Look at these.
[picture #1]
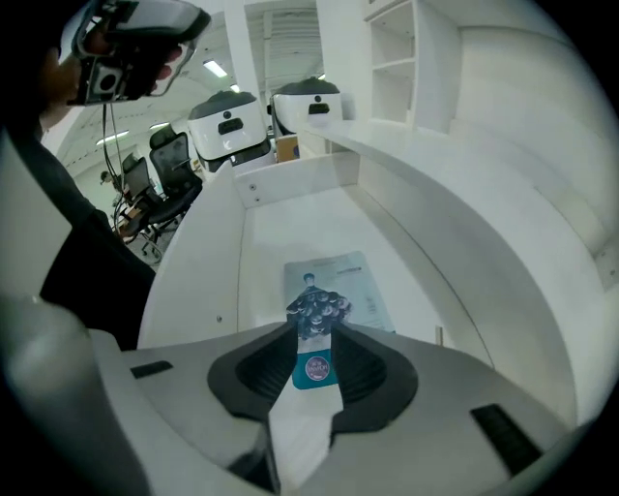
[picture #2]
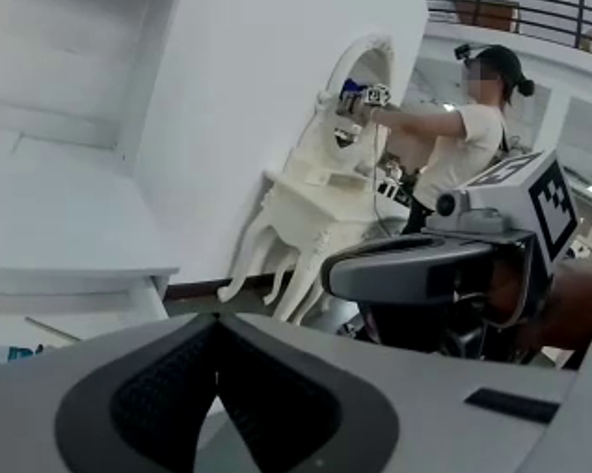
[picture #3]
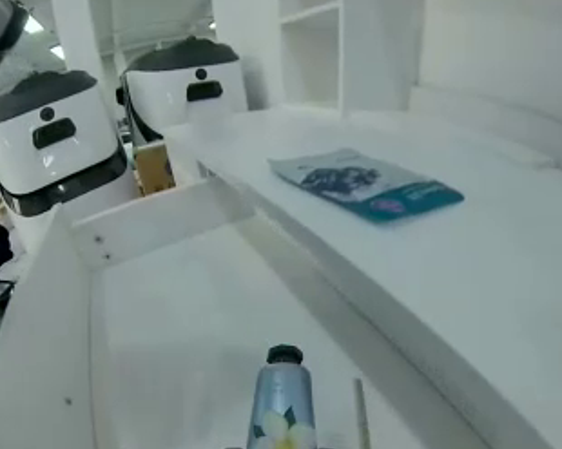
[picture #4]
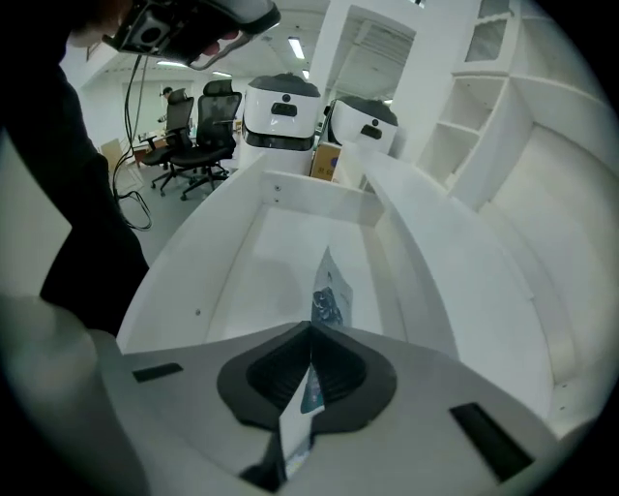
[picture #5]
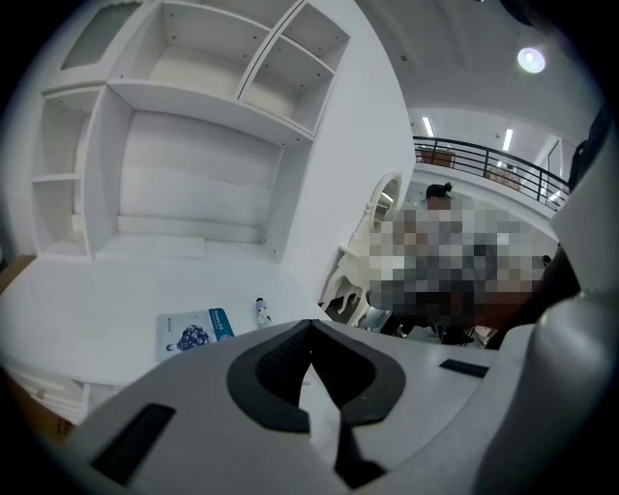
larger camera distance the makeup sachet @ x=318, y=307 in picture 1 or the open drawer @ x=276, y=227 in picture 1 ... The open drawer.
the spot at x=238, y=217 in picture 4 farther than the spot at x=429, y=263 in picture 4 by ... 9.9 centimetres.
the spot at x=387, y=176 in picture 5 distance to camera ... 122.1 centimetres.
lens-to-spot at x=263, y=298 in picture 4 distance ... 19.2 centimetres.
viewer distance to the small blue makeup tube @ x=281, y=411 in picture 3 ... 9.2 centimetres.
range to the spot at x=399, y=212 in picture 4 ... 16.2 centimetres.
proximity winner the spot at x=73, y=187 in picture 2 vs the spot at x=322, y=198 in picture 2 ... The spot at x=73, y=187 in picture 2.
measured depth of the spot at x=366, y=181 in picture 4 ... 29.6 centimetres.
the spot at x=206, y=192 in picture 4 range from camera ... 133.4 centimetres.
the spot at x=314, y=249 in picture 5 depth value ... 108.6 centimetres.
